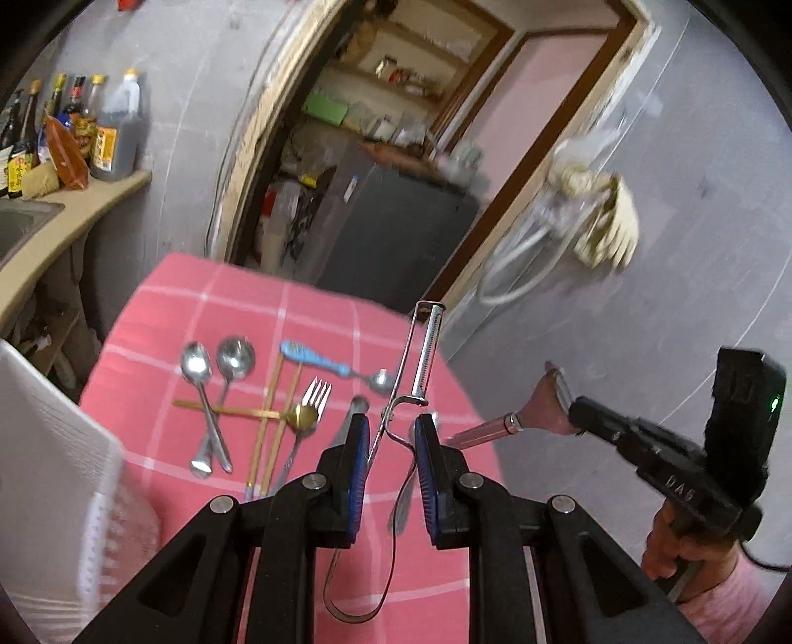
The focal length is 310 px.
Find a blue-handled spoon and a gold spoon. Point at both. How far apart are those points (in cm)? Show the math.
Blue-handled spoon: at (380, 383), depth ~ 36.5 cm
Gold spoon: at (301, 416), depth ~ 27.6 cm
Offset in the image plane ~ 7.6 cm
Depth offset = 36.5 - 27.6 = 8.9 cm
Straight-line distance = sqrt(offset in the image plane**2 + depth offset**2) = sqrt(7.6**2 + 8.9**2) = 11.7 cm
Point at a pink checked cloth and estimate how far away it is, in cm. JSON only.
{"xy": [202, 300], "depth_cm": 31.3}
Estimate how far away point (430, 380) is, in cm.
41.7
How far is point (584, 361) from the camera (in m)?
0.630
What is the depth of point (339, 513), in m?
0.068
